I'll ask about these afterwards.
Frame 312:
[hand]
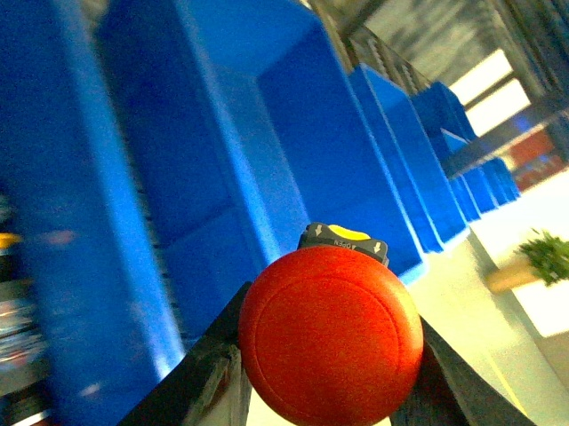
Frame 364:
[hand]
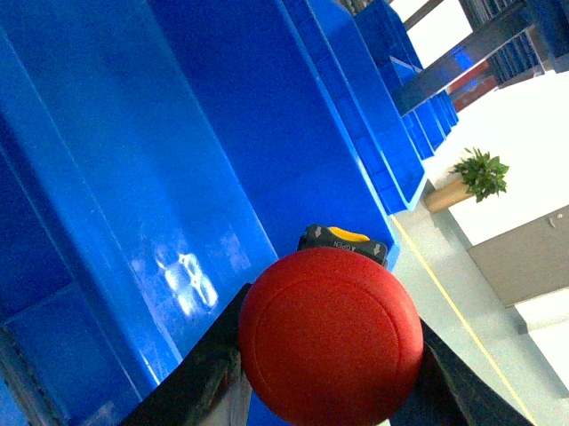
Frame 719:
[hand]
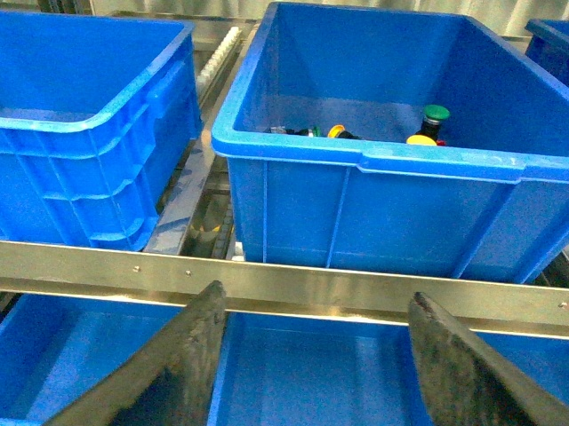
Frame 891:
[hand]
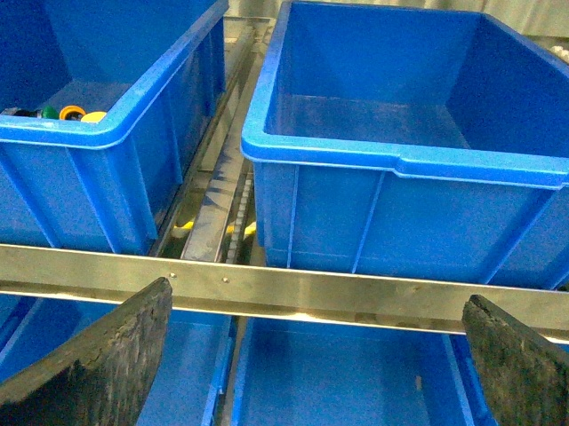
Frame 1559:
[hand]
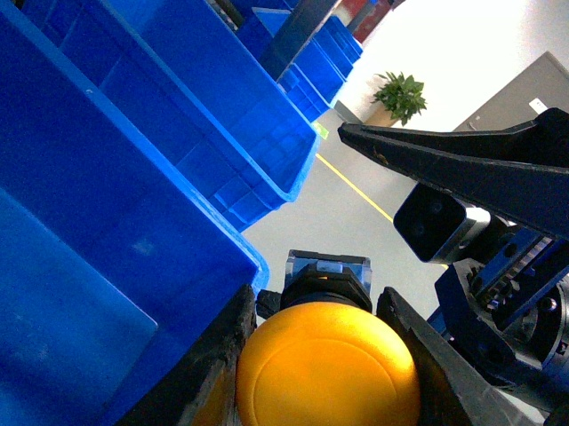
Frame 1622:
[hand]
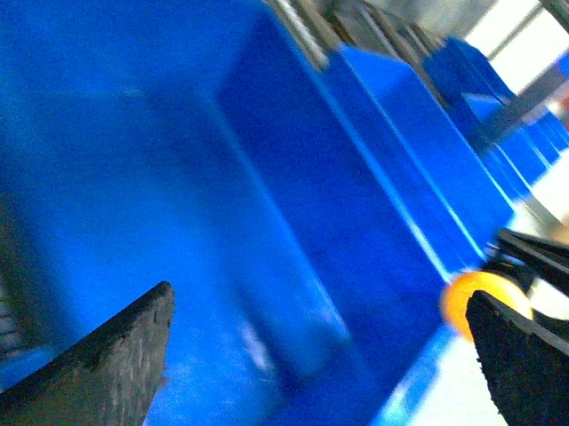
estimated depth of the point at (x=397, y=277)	41 centimetres
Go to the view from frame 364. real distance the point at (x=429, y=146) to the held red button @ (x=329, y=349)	116 centimetres
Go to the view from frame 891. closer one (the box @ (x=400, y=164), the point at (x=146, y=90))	the box @ (x=400, y=164)
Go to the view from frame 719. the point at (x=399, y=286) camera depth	35 centimetres
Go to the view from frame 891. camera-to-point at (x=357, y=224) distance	31 centimetres
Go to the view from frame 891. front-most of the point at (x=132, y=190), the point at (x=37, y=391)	the point at (x=37, y=391)
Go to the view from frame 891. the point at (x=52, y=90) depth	66 centimetres
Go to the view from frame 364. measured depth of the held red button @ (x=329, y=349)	7 centimetres
